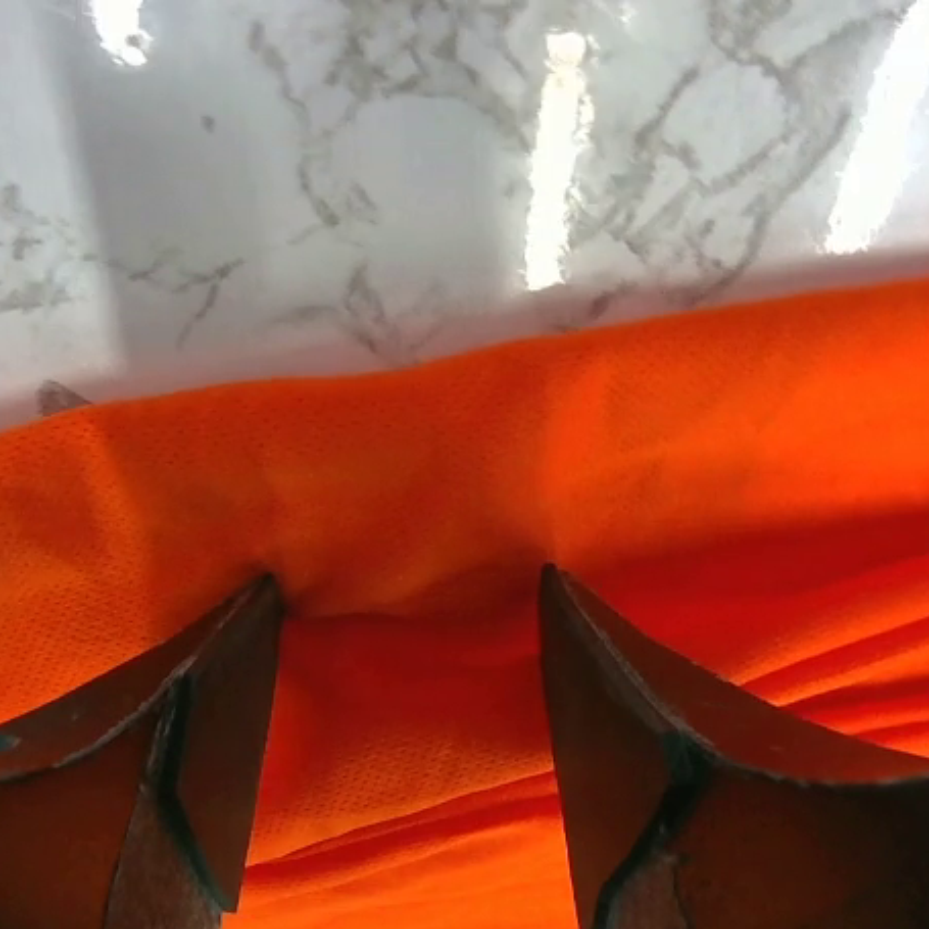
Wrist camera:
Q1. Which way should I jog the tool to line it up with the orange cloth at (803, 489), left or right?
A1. right

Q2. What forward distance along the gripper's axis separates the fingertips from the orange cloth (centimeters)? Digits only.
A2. 1.2

